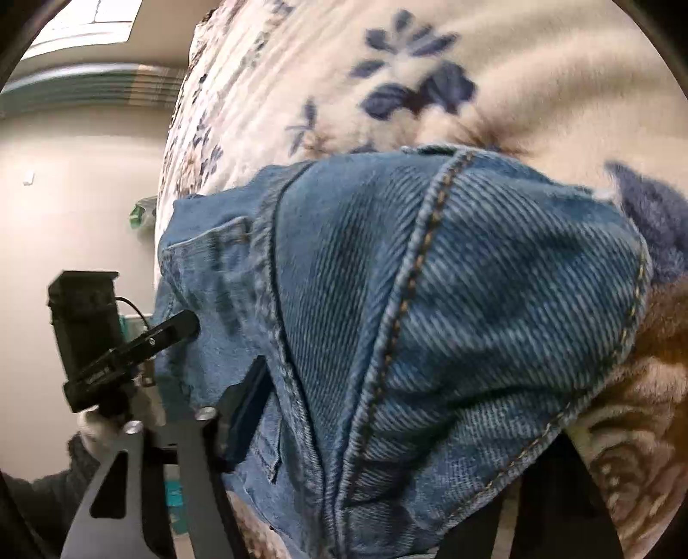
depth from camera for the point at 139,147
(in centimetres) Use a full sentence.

The depth of the point at 139,147 is 122.0 centimetres.

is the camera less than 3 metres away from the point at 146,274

yes

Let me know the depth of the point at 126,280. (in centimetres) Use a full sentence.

Looking through the camera, the point at 126,280 is about 126.2 centimetres away.

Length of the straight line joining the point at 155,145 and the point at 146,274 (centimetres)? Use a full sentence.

The vector from the point at 155,145 to the point at 146,274 has a length of 92.5 centimetres.

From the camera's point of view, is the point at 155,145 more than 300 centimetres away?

no

